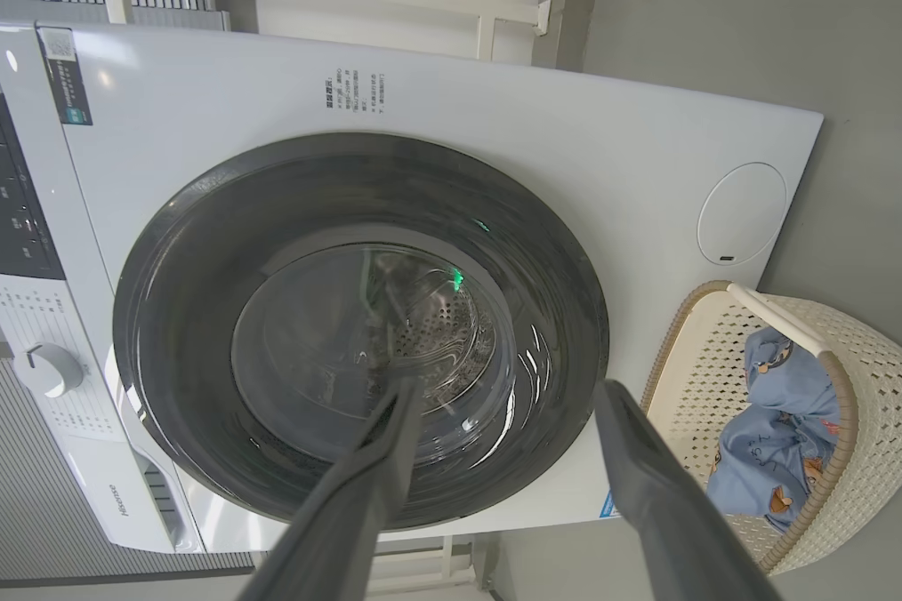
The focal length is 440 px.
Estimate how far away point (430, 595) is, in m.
1.50
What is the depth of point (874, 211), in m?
0.38
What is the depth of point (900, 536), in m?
0.35
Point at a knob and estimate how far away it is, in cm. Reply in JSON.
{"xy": [45, 368], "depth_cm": 38.0}
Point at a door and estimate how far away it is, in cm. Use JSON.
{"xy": [185, 268], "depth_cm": 34.3}
